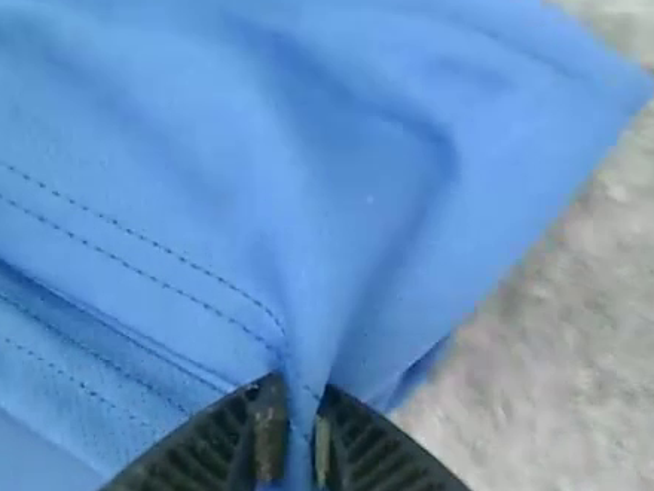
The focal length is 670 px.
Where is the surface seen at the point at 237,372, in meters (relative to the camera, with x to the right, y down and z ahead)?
(-0.021, 0.029, 0.153)

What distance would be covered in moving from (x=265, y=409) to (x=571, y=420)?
0.108m

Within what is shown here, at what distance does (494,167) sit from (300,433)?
0.074 meters

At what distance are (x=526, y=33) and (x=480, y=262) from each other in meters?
0.052

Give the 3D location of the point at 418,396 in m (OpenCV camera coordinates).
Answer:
(0.026, 0.043, 0.187)

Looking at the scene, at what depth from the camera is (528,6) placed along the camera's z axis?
0.151 metres

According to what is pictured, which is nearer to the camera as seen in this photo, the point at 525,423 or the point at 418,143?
the point at 418,143

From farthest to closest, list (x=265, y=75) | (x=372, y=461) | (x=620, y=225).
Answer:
1. (x=620, y=225)
2. (x=265, y=75)
3. (x=372, y=461)

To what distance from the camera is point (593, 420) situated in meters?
0.189

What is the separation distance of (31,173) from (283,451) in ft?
0.279

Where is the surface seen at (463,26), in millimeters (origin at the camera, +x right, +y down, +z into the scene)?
(30, -48, 150)

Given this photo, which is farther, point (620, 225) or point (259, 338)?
point (620, 225)

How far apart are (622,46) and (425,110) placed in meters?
0.051

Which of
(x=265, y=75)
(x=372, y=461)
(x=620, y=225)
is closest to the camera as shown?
(x=372, y=461)

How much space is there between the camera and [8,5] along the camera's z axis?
14.9cm

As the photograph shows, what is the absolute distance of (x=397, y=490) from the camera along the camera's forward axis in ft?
0.323

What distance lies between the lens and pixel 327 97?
0.152 meters

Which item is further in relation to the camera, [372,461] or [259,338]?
[259,338]

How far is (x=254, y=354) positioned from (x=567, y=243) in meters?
0.087

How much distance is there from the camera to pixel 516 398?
0.613ft

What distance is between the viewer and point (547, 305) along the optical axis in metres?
0.180

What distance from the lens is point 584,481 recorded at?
0.195m

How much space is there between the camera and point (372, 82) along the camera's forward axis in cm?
15.2
